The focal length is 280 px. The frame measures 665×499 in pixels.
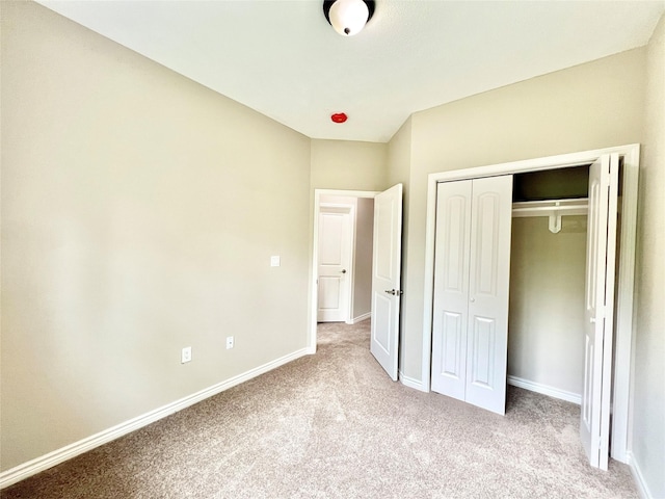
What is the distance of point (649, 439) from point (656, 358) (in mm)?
435

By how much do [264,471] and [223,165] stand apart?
2.25 metres

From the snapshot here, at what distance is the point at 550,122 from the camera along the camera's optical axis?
1.97 m

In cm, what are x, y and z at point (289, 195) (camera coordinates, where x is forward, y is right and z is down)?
(303, -47, -59)

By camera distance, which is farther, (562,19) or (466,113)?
(466,113)

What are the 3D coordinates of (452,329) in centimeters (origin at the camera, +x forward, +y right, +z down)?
(243, 106, 70)

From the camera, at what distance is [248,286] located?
268cm

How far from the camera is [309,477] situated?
1.57m

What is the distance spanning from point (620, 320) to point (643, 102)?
133cm

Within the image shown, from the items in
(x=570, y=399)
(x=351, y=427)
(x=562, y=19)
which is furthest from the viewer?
(x=570, y=399)

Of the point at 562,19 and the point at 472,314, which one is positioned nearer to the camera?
the point at 562,19

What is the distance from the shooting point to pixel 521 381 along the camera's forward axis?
2.66m

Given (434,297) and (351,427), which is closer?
(351,427)

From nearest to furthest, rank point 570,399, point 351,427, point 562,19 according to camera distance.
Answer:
point 562,19 → point 351,427 → point 570,399

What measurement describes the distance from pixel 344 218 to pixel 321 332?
6.16 feet

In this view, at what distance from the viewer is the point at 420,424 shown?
2.06m

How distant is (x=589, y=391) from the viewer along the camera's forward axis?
1733 mm

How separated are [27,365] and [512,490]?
2732mm

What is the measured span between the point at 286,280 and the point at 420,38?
2.37m

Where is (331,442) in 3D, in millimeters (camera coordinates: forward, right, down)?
(1854, -3, 1293)

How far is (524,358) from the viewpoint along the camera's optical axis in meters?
2.65

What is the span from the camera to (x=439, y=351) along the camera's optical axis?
2.49 meters

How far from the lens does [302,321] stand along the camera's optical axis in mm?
3277
